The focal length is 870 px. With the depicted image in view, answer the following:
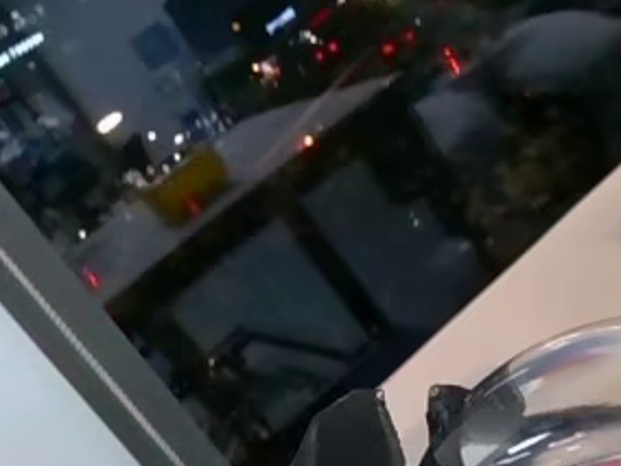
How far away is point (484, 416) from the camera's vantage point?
2.90 inches

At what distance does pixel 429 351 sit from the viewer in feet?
1.778

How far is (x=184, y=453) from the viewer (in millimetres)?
678

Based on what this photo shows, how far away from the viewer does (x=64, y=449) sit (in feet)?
2.125

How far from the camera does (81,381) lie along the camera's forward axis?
2.166 ft

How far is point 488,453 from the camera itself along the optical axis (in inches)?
2.75

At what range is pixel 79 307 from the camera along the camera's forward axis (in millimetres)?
665
